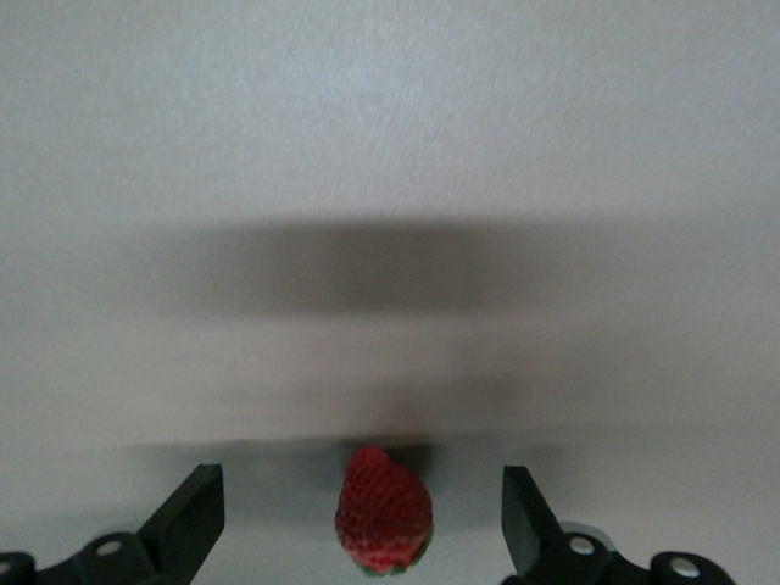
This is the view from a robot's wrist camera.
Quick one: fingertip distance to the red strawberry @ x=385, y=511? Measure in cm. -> From the fingertips, the distance to the red strawberry @ x=385, y=511 comes to 2.6 cm.
